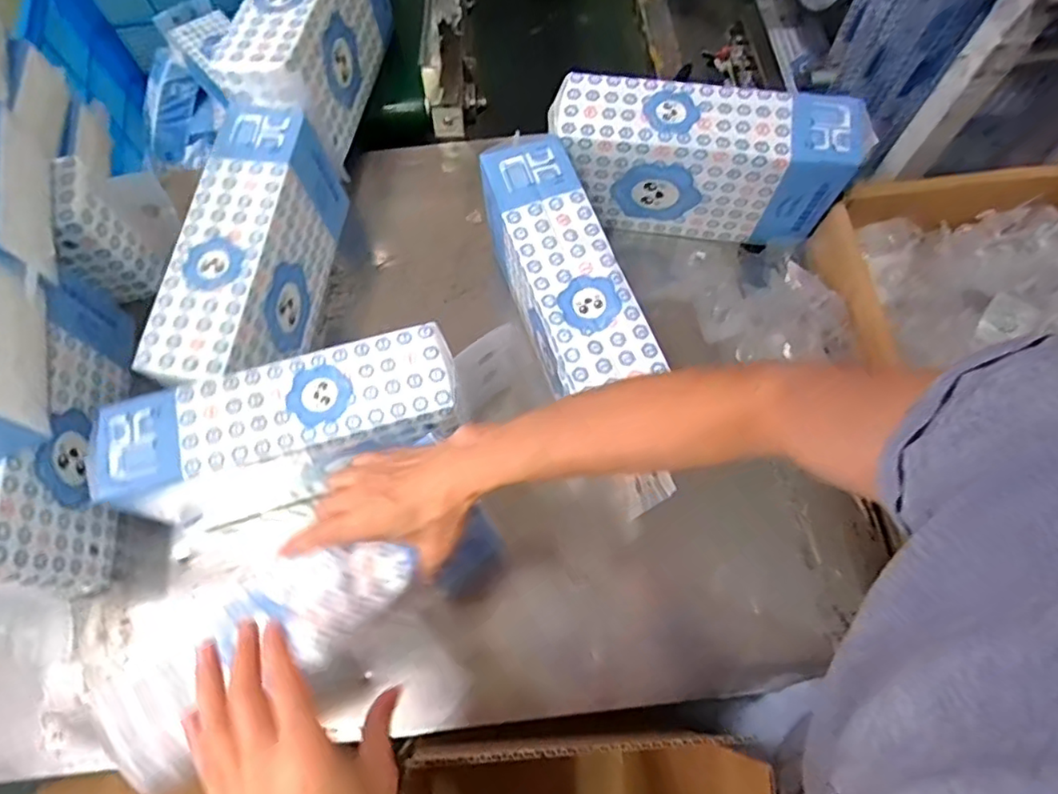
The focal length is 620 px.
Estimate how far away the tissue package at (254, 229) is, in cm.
70.8
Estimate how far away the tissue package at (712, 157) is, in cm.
74.7
